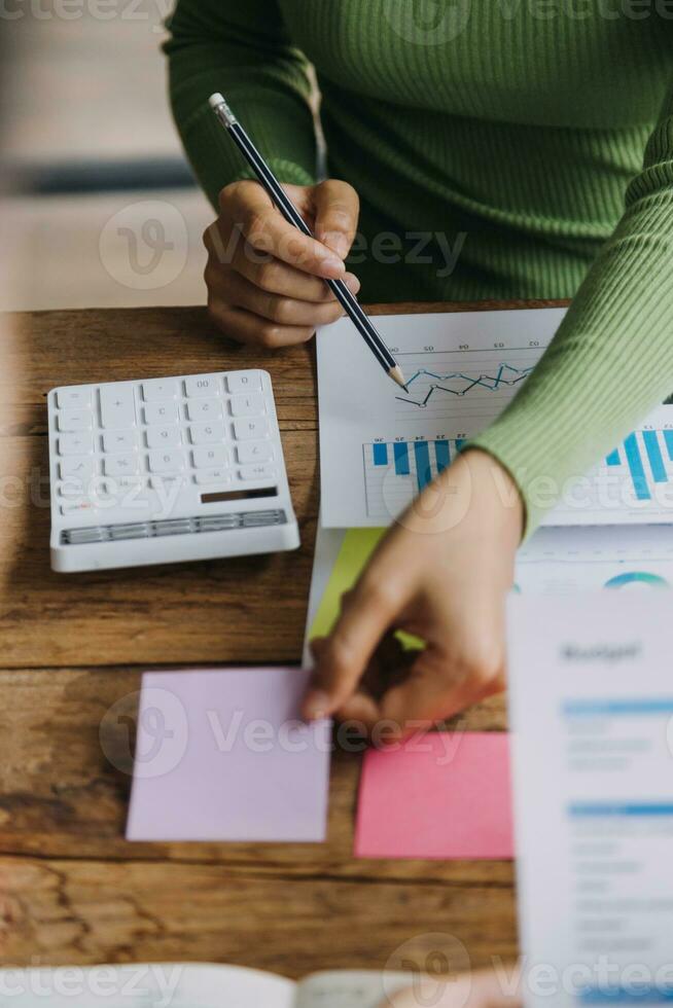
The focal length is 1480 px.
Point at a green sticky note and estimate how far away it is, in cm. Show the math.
Location: (347, 581)
Opposite edges: (328, 633), (350, 529)
Span in pixels = √((350 − 328)² + (633 − 529)²) = 106 px
Physical span ≈ 4.6 cm
Distance from the camera = focal length × physical span ÷ span in pixels = 1480 × 4.6 ÷ 106 = 64.2 cm
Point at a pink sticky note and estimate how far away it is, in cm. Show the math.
Location: (227, 759)
Opposite edges: (135, 755), (328, 763)
Span in pixels = √((328 − 135)² + (763 − 755)²) = 193 px
Physical span ≈ 7.4 cm
Distance from the camera = focal length × physical span ÷ span in pixels = 1480 × 7.4 ÷ 193 = 56.7 cm
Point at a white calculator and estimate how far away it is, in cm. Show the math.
Location: (167, 471)
Opposite edges: (51, 481), (284, 463)
Span in pixels = √((284 − 51)² + (481 − 463)²) = 234 px
Physical span ≈ 10.7 cm
Distance from the camera = focal length × physical span ÷ span in pixels = 1480 × 10.7 ÷ 234 = 67.7 cm
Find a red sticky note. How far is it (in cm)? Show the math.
Location: (437, 799)
Opposite edges: (357, 818), (509, 783)
Span in pixels = √((509 − 357)² + (818 − 783)²) = 156 px
Physical span ≈ 5.9 cm
Distance from the camera = focal length × physical span ÷ span in pixels = 1480 × 5.9 ÷ 156 = 56.0 cm
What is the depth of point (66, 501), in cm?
66.2
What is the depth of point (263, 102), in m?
0.92
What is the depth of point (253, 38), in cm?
96.4
